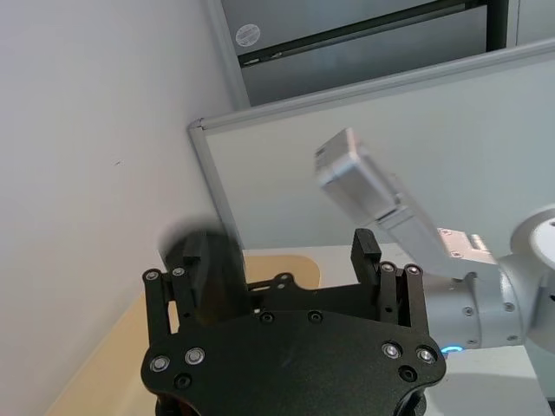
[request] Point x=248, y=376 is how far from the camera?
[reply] 0.094 m
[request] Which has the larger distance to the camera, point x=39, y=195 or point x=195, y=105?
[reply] point x=195, y=105
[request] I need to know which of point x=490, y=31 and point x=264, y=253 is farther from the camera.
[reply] point x=490, y=31
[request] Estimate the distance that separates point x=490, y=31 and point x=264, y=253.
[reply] 0.665 m
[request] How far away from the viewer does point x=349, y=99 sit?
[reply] 0.596 m
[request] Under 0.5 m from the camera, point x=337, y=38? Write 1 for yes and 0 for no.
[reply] 0
